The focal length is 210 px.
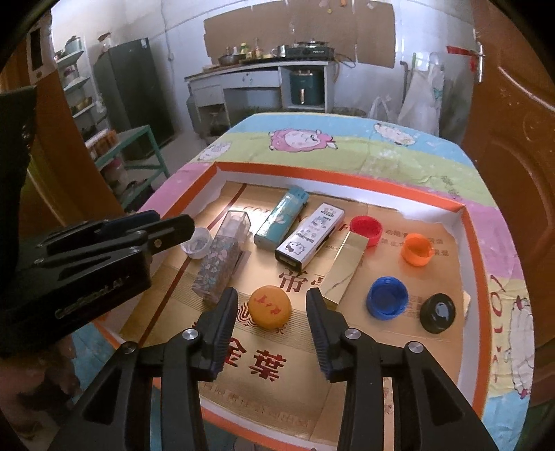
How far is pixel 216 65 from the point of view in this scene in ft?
4.403

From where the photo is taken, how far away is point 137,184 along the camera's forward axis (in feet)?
4.581

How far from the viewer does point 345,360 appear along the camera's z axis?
0.069 m

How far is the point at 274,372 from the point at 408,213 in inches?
7.71

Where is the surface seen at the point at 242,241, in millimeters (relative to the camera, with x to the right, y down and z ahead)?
(-27, 4, 187)

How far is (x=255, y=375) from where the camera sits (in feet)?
0.400

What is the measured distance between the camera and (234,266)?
0.579 feet

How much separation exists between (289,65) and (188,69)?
1.428 metres

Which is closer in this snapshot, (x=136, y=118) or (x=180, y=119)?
(x=136, y=118)

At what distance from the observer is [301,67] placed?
3.772 feet

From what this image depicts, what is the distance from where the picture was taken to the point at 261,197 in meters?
0.240

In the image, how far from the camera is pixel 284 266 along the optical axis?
0.564ft

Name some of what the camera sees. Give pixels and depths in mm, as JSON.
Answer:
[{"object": "yellow cap", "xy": [270, 306], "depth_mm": 139}]

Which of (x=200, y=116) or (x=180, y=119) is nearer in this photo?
(x=200, y=116)

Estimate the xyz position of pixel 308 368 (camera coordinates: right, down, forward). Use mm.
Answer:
(23, 86, 121)

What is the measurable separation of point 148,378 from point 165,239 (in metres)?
0.081

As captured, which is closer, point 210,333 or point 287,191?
point 210,333

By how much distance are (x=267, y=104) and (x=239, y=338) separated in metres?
1.937
